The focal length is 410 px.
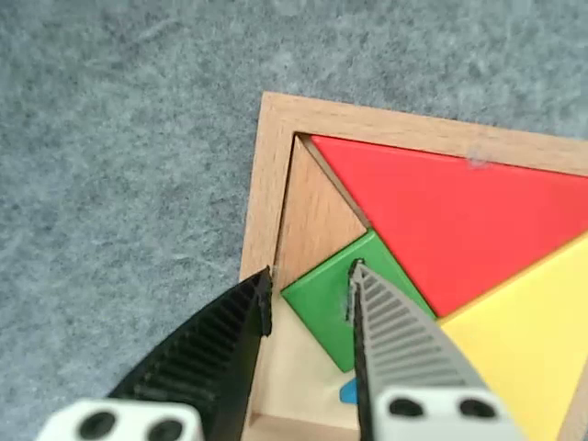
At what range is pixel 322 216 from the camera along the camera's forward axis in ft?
0.400

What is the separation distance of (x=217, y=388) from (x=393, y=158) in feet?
0.245

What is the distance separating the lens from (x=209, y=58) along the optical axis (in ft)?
0.401

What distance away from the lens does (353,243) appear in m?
0.125

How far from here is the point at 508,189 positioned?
117 mm

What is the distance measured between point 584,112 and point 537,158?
0.92 inches

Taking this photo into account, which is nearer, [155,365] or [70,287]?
[155,365]

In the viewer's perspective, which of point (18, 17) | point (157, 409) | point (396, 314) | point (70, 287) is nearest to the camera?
point (157, 409)

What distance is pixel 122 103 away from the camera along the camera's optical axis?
126mm

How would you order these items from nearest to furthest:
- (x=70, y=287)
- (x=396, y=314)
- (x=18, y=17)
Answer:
(x=396, y=314), (x=18, y=17), (x=70, y=287)

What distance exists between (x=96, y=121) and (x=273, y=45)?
5.9 cm

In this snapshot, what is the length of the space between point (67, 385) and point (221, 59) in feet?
0.420

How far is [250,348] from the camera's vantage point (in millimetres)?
109

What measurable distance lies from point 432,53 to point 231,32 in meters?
0.058

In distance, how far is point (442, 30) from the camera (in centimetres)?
11.7

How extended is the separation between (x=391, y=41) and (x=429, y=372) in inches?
3.49

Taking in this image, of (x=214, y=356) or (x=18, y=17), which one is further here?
(x=18, y=17)

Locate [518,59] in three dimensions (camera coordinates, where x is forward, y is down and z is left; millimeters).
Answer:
(118, -46, -64)

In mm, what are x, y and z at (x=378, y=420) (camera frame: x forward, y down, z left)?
(72, 34, -15)

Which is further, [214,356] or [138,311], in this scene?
[138,311]

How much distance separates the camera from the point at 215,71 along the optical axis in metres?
0.123

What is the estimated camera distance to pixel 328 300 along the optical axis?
0.128 m

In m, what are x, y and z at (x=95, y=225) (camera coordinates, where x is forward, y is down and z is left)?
(0.137, 0.002, 0.065)
